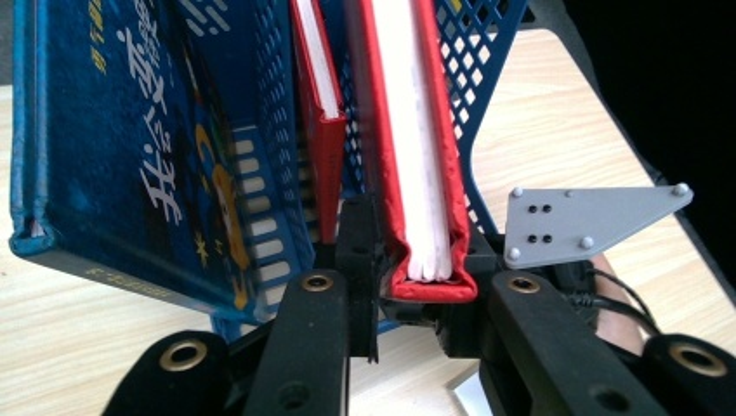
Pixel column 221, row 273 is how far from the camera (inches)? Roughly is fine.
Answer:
around 8 inches
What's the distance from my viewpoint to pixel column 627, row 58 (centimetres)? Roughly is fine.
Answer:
around 122 centimetres
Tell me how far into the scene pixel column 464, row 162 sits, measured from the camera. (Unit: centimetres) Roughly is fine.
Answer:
around 36 centimetres
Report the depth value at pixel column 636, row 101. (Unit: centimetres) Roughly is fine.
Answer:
around 122 centimetres
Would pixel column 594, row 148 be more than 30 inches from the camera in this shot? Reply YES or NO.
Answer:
NO
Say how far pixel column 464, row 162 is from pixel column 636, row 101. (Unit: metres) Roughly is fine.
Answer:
around 1.20 metres
